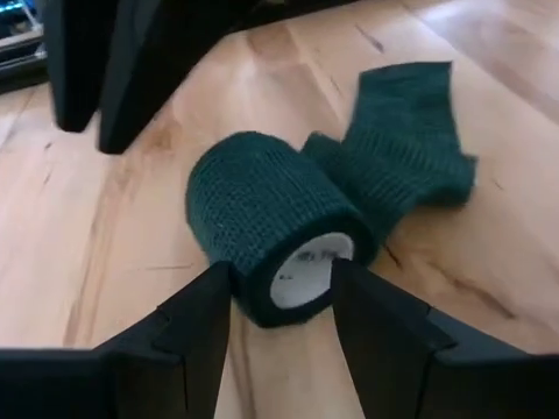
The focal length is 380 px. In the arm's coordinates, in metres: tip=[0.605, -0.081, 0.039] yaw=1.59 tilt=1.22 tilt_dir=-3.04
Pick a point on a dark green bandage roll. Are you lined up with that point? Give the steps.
Dark green bandage roll: pixel (274, 220)
Where the gripper would land if lowered straight down: (284, 278)
Gap right in the image ~ -0.001 m
Gap up in the image ~ 0.011 m
Image right, in the arm's axes = (cos(yaw), sin(yaw)) = (cos(1.59), sin(1.59)) = (-0.019, 1.000)
Image up, in the arm's axes = (-sin(yaw), cos(yaw)) = (-1.000, -0.019)
Move = gap right * image right + gap up * image up = -0.001 * (-0.019, 1.000) + 0.011 * (-1.000, -0.019) = (-0.011, -0.001) m
Goal = tip + move = (0.605, -0.081) + (-0.011, -0.001) = (0.594, -0.082) m
Length of the move = sqrt((-0.011)**2 + (-0.001)**2) = 0.011 m
Lined up (within 0.02 m)? 0.011 < 0.02, so yes
